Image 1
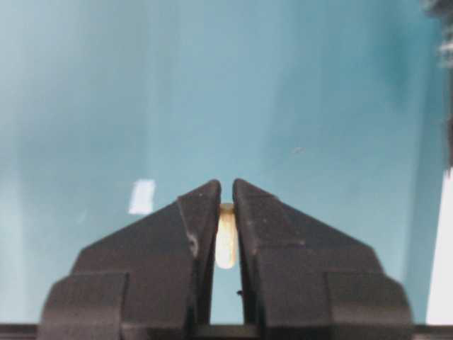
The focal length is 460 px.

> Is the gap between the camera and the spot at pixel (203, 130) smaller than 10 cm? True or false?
False
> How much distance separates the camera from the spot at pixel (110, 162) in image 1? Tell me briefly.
Roughly 23.7 cm.
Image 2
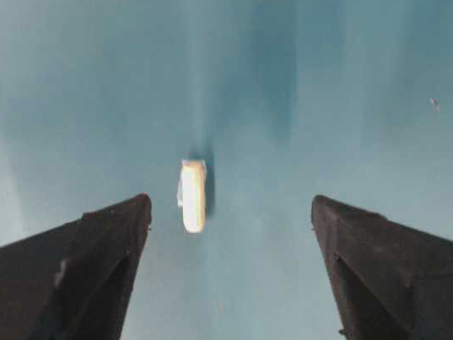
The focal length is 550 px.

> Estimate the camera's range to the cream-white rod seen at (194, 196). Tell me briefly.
Approximately 18.4 cm.
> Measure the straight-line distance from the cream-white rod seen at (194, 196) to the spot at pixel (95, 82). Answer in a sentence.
That's roughly 4.9 cm.
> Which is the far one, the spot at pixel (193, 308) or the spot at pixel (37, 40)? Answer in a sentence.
The spot at pixel (193, 308) is the farther one.
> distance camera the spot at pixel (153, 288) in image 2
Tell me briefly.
20.1 cm or so.
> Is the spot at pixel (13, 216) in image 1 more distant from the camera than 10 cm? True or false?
True
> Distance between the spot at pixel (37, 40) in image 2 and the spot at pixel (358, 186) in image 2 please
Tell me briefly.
roughly 11.5 cm
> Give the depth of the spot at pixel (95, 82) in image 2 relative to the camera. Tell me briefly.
Looks like 17.8 cm.
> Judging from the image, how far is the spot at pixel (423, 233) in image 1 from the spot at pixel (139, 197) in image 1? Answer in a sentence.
My estimate is 15.5 cm.
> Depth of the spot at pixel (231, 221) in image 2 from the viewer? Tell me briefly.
Somewhere near 19.2 cm.
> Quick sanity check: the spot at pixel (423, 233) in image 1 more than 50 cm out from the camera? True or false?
False
